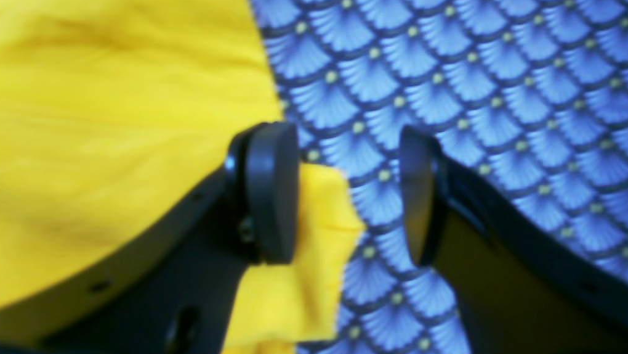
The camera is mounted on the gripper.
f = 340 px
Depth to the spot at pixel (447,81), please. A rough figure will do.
7 inches
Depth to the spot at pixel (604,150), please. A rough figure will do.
7 inches
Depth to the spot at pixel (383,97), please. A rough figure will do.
7 inches
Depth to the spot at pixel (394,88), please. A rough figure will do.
7 inches
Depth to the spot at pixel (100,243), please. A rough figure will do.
6 inches
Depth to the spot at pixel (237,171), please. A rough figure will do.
3 inches
